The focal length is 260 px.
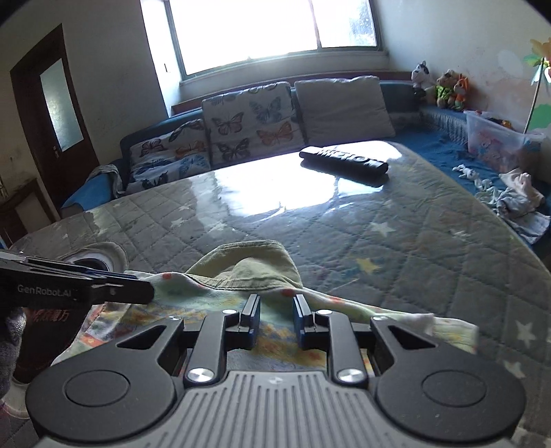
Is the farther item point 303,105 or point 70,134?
point 70,134

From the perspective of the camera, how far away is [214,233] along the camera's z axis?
1.006ft

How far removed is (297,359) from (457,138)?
1.644 meters

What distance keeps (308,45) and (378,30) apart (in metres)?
0.796

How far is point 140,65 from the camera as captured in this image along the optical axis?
4.625 ft

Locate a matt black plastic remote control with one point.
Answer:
(344, 160)

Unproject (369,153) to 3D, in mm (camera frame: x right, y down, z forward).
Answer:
(171, -158, 430)

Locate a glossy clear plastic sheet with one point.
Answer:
(275, 192)

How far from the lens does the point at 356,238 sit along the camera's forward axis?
0.249 meters

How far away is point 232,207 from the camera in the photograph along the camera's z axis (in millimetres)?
351

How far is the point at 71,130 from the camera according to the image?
6.063 ft

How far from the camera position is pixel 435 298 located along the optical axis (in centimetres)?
17.1

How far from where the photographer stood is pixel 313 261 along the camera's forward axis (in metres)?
0.235

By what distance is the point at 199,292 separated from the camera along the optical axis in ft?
0.644

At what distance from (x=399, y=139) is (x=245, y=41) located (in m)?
1.793

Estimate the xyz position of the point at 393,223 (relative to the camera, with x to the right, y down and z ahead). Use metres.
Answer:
(0.128, -0.018, 0.258)

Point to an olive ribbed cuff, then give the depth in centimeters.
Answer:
(248, 265), 21.3 centimeters

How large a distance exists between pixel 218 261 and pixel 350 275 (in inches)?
4.71

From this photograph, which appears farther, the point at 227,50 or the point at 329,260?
the point at 227,50

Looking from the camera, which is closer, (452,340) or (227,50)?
(452,340)
